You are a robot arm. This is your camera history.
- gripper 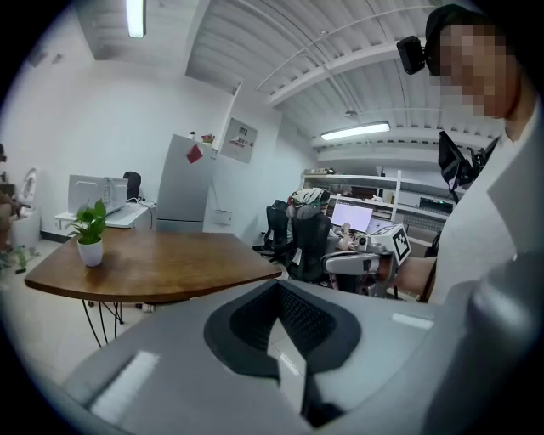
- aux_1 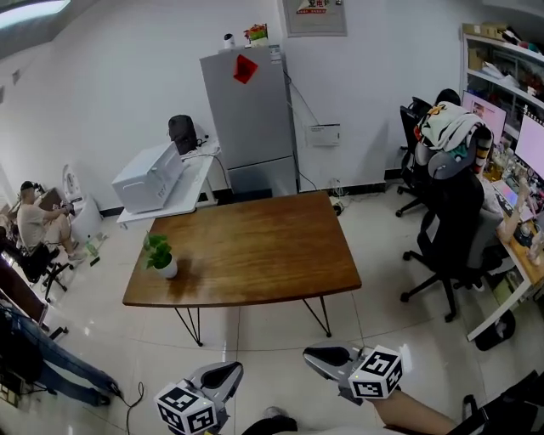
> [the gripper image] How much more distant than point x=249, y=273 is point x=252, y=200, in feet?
Just about 5.3 feet.
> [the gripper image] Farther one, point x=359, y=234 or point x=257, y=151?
I think point x=257, y=151.
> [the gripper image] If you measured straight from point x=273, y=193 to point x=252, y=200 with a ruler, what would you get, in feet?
I'd say 1.9 feet.
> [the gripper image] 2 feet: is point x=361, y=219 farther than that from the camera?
yes
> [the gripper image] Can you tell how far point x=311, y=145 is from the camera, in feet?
It's 9.8 feet away.
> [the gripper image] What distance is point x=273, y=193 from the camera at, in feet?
Approximately 8.2 feet.
